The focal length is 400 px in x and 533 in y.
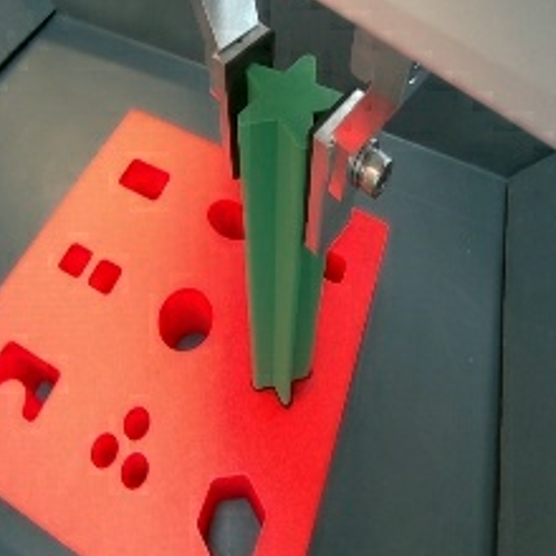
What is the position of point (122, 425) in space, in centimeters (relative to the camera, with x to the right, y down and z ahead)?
(-9.0, 6.4, 22.5)

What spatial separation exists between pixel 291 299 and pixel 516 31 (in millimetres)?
115

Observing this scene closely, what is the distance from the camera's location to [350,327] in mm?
263

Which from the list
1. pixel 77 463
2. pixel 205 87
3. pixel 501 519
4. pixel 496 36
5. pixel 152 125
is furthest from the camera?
pixel 205 87

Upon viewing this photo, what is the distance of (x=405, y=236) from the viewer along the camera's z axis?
0.362 m

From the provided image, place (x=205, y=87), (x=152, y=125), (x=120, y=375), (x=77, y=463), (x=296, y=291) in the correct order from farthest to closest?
(x=205, y=87), (x=152, y=125), (x=120, y=375), (x=77, y=463), (x=296, y=291)

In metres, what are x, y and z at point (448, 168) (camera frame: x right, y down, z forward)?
(0.172, -0.083, 0.401)

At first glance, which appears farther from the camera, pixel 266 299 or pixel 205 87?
pixel 205 87

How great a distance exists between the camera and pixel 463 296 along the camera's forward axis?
339 mm

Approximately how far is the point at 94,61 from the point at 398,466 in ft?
1.428

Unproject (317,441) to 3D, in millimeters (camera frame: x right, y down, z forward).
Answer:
(23, 71, 231)

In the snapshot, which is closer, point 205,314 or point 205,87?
point 205,314

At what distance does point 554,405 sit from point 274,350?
0.658ft

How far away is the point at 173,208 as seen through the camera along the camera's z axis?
0.963 feet

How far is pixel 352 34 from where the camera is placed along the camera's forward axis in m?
0.369

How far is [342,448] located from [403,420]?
0.161 ft

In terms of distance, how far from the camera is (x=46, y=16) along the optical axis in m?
0.460

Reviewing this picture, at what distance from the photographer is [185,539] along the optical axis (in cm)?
20.4

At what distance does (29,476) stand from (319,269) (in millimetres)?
181

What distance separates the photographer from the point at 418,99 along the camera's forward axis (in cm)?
38.3

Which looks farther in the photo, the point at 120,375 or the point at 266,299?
the point at 120,375

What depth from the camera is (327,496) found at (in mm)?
265

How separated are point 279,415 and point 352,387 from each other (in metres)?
0.084
